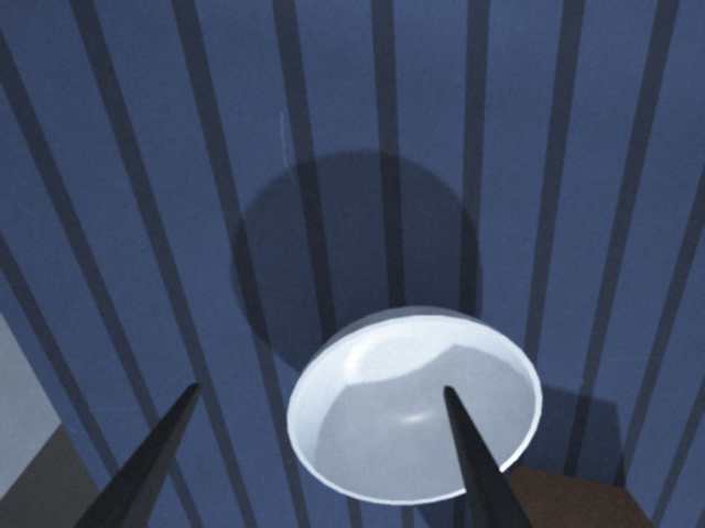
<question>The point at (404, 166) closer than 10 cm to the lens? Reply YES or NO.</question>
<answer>NO</answer>
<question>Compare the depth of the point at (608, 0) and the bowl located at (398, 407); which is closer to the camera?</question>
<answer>The point at (608, 0)</answer>
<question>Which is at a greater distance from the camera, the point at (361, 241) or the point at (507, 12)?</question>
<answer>The point at (361, 241)</answer>
